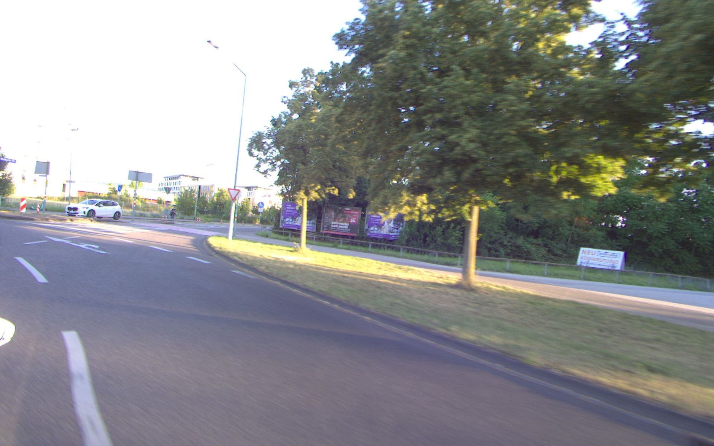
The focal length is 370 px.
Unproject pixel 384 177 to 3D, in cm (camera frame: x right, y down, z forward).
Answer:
(96, -199, 1372)

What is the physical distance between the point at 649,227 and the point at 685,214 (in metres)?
4.49

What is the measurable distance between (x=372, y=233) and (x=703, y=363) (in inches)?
1128

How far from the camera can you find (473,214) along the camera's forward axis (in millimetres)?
12356

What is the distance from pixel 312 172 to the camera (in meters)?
15.8

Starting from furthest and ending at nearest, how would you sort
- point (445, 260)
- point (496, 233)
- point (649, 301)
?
point (496, 233), point (445, 260), point (649, 301)

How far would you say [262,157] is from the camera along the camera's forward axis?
18.6 metres

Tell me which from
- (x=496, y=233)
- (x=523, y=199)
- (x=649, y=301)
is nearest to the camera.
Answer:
(x=523, y=199)

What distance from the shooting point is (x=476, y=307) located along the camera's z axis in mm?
9381

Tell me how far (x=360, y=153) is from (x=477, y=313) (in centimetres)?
640

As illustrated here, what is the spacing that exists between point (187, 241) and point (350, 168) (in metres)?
9.19

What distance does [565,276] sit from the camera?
2201 centimetres

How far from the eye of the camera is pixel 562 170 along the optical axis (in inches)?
452

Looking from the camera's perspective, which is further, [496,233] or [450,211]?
[496,233]

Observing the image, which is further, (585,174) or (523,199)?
(585,174)

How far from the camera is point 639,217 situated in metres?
35.0

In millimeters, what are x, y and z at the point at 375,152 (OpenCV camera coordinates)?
(564, -2537, 11949)

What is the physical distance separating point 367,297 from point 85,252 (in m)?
8.38

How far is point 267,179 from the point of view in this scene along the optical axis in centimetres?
1924

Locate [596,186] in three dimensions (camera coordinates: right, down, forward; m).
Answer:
(6.21, -1.18, 9.57)

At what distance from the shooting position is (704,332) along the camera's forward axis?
30.7 feet

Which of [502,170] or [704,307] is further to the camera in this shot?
[704,307]

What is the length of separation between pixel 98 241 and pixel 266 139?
793 centimetres
